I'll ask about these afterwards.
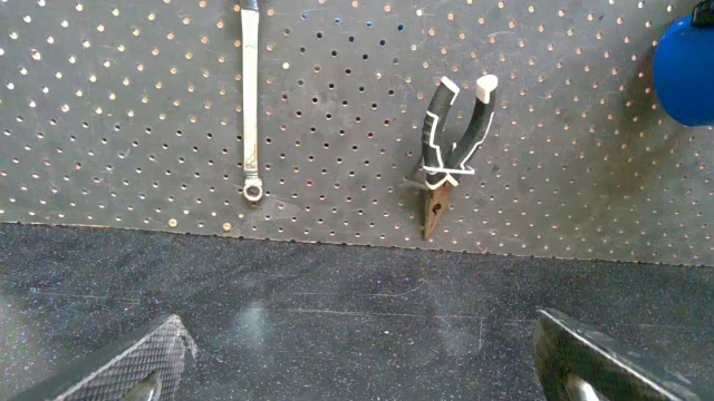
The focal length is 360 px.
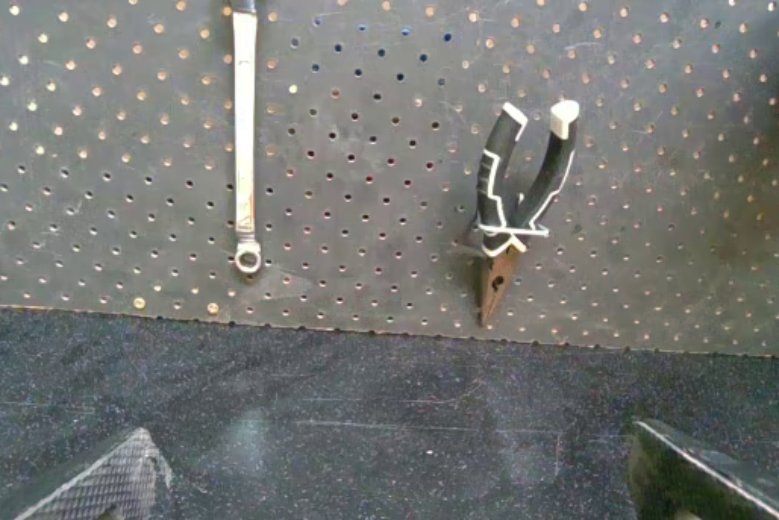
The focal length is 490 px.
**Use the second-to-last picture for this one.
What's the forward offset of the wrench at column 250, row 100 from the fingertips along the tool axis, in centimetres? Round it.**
23

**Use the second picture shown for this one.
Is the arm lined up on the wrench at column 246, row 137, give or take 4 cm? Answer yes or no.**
No.

